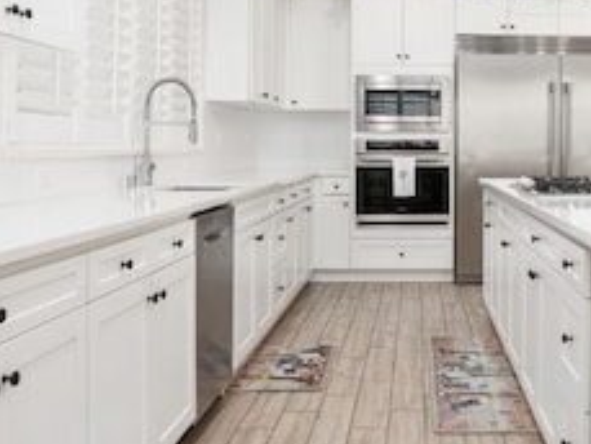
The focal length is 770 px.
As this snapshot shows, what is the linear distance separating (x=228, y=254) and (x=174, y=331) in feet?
2.27

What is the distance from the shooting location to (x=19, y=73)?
9.54ft

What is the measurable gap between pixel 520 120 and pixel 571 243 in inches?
147

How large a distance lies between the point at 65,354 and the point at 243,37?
11.4 ft

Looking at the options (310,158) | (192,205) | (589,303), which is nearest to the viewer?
(589,303)

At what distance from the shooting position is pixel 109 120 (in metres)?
3.64

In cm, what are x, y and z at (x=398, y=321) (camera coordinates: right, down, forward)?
(66, 61, 485)

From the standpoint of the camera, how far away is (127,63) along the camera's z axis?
3834mm

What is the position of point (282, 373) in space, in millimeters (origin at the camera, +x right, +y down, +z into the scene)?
(-32, 717, 3905)

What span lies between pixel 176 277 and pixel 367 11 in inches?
150

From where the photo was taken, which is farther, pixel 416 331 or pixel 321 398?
pixel 416 331

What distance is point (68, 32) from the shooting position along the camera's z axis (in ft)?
8.55

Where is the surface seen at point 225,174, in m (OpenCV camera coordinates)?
(-0.46, -0.35, 5.68)

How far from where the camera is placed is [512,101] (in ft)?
18.8

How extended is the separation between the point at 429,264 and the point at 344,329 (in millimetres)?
1521

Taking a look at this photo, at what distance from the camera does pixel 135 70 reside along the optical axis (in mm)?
3928

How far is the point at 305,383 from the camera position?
147 inches

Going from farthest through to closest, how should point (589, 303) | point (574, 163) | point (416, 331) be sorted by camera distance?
1. point (574, 163)
2. point (416, 331)
3. point (589, 303)

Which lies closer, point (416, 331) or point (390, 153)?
point (416, 331)

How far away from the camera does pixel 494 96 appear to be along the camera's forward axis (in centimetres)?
575

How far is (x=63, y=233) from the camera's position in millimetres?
1972

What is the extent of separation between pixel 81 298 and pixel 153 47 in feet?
7.87

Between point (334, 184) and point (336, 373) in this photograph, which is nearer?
point (336, 373)
